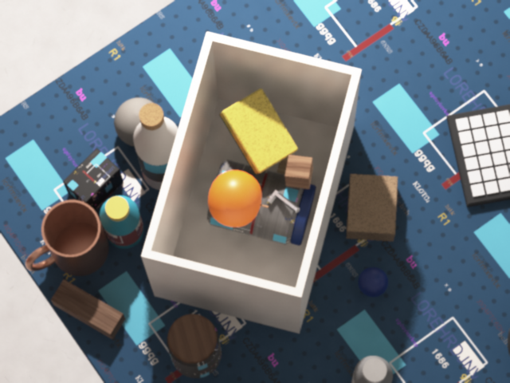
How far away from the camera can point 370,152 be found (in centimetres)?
227.7

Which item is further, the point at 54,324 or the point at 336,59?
the point at 54,324

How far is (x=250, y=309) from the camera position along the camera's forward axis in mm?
2141

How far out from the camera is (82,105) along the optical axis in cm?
230.2

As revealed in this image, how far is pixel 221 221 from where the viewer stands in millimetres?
2098

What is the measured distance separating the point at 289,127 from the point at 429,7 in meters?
0.265

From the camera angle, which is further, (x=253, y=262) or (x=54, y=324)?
(x=54, y=324)

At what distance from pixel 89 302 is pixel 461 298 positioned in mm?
494

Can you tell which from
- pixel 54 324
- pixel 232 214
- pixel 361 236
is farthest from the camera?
pixel 54 324

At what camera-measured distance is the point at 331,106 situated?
2209 mm

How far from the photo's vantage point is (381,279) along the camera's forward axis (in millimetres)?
2188

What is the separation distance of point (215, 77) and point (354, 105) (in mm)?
202

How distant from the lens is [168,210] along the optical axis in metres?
2.082

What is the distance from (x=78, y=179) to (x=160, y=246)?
184mm

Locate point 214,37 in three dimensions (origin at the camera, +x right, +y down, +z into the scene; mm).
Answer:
(-51, -193, 2092)

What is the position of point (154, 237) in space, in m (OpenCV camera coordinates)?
(-0.122, 0.056, 2.021)

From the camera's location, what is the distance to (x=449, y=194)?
2259mm
